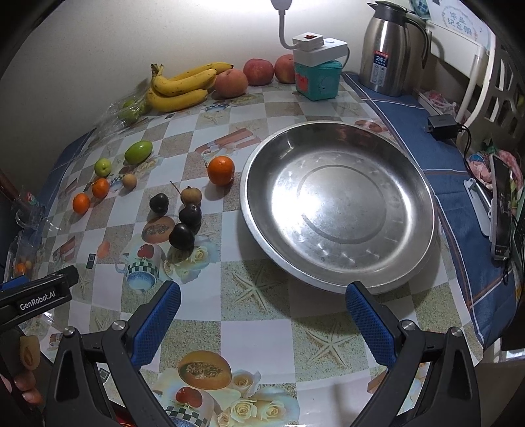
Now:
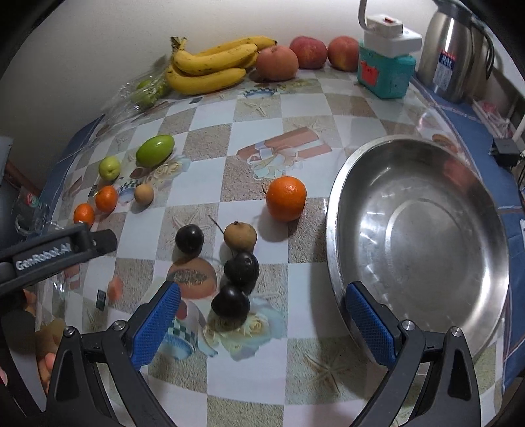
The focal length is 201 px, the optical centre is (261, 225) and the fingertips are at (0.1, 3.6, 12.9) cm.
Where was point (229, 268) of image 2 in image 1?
[181, 214]
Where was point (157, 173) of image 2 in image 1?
[139, 168]
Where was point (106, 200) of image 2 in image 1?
[101, 188]
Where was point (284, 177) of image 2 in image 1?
[220, 156]
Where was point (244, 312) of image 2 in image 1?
[190, 242]
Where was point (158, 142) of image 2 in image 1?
[140, 146]
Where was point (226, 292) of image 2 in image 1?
[178, 227]
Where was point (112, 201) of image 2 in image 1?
[105, 189]
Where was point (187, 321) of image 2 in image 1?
[153, 259]
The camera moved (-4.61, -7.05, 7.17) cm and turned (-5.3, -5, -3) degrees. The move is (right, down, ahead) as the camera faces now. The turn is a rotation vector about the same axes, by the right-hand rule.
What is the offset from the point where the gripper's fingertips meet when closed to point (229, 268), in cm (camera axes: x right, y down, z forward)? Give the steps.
Same point in image 1: (181, 214)
Lens distortion: small
Corrected for the turn = (181, 214) rotated by (5.3, 5, 3) degrees = (201, 192)
Disparity in y = 192 − 268 = -76 px
Pixels from centre = 192 − 225 = -33 px
Depth = (focal length × move down − pixels from centre × move ahead) ÷ disparity = (201 × (-7.05) − (-33) × 7.17) ÷ (-76) = (-1417.05 − (-236.61)) ÷ (-76) = -1180.44 ÷ (-76) = 15.5 cm
Right of the camera = (x − centre x) × depth ÷ focal length = (229 − 261) × 15.5 ÷ 201 = -2.5 cm
Down from the camera = (y − centre y) × depth ÷ focal length = (268 − 225) × 15.5 ÷ 201 = 3.3 cm
From the fingertips = (right, down, depth) − fingertips = (-2.5, 3.3, 15.5) − (0.1, 3.6, 12.9) = (-2.6, -0.3, 2.6) cm
Between the fingers? no
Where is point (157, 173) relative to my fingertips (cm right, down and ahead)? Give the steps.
Same point in image 1: (139, 168)
Lens distortion: too large to triangulate
Depth ≈ 23.2 cm
Right of the camera ≈ -13.6 cm
Down from the camera ≈ -6.8 cm
From the fingertips = (right, down, depth) − fingertips = (-13.6, -6.8, 23.2) − (0.1, 3.6, 12.9) = (-13.7, -10.4, 10.3) cm
Between the fingers? no
